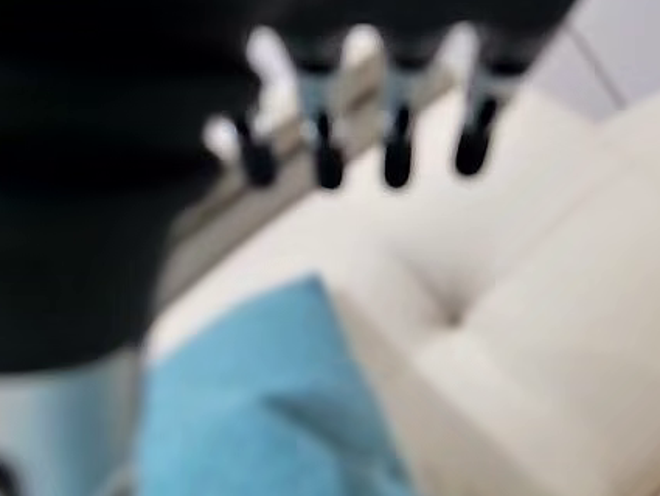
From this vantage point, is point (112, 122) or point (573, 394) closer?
point (112, 122)

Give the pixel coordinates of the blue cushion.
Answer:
[258,485]

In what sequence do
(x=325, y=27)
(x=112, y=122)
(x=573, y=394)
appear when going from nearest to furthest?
(x=112, y=122) → (x=325, y=27) → (x=573, y=394)

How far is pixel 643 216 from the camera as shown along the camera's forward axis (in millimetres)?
463

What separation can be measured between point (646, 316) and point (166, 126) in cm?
48.4

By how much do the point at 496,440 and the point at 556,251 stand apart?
191 mm

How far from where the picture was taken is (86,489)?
77 millimetres

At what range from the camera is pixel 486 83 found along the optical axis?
0.118 m

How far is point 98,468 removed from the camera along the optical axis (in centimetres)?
7.7

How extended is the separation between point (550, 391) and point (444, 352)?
9.7cm

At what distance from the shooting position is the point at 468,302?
48.1 centimetres

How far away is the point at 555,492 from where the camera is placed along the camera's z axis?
38.3 cm

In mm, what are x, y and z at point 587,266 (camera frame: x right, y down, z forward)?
(247, 18, 451)

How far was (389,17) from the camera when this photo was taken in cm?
8.3

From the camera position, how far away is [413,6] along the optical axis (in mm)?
81

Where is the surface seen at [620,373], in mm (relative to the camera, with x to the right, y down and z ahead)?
(254, 110, 408)

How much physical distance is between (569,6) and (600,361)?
1.348ft

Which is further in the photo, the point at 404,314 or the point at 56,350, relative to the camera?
the point at 404,314
